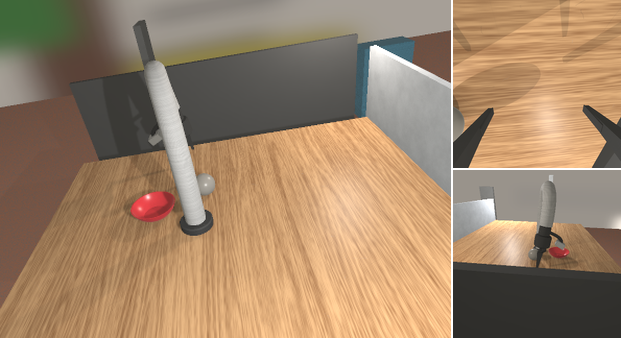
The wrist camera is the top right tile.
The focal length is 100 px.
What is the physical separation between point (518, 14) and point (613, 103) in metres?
0.230

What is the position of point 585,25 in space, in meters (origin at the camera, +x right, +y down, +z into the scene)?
(0.060, -0.073, 0.134)

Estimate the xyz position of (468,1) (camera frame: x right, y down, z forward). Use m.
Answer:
(-0.072, -0.086, 0.103)

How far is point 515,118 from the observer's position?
0.195 m

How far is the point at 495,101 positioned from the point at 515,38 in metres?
0.105

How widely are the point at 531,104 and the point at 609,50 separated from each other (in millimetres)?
146

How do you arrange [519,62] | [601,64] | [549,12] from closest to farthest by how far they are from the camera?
[549,12], [519,62], [601,64]

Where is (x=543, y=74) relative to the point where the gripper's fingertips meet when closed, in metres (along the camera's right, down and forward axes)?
(0.007, -0.045, 0.033)

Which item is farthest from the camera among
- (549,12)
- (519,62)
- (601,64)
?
(601,64)

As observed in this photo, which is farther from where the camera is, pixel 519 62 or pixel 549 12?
pixel 519 62

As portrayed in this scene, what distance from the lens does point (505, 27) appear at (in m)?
0.120

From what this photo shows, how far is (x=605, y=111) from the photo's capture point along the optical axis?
0.224 meters

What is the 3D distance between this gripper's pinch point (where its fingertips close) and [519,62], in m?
0.068

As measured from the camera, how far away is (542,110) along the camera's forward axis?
0.195 m

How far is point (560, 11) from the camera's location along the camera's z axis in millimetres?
122

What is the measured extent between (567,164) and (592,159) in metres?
0.077

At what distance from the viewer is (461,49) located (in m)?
0.123

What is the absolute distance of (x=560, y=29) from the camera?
0.431 feet

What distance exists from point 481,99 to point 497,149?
0.148m

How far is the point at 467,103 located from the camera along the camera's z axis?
0.538 feet

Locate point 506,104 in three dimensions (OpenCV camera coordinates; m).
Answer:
(-0.054, 0.036, 0.176)

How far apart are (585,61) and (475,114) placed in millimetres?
203

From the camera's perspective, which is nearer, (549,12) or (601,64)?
(549,12)

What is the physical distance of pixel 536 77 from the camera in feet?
0.524

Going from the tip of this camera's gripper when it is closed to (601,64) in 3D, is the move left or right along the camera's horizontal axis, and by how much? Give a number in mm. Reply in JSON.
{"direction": "right", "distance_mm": 98}
